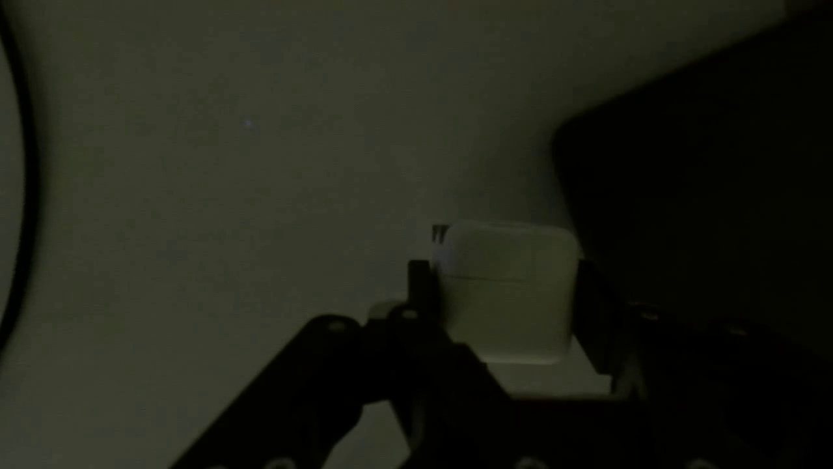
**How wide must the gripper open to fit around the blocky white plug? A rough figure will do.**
4 cm.

